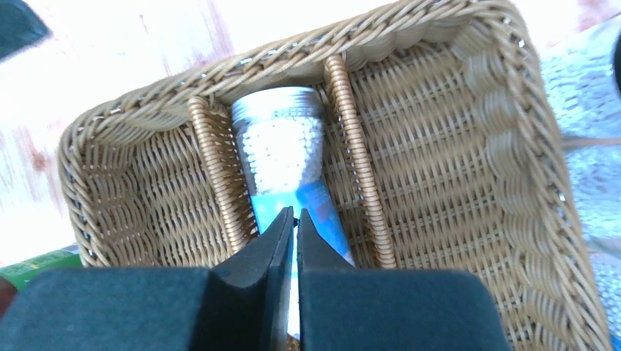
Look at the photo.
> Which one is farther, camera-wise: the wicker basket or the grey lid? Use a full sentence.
Of the pair the wicker basket and the grey lid, the one farther out is the wicker basket.
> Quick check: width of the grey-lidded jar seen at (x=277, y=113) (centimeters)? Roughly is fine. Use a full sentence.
The real width of the grey-lidded jar seen at (x=277, y=113) is roughly 5 cm.
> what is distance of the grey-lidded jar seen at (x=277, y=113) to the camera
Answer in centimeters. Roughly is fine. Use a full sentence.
Measured from the camera, the grey-lidded jar seen at (x=277, y=113) is 18 cm away.
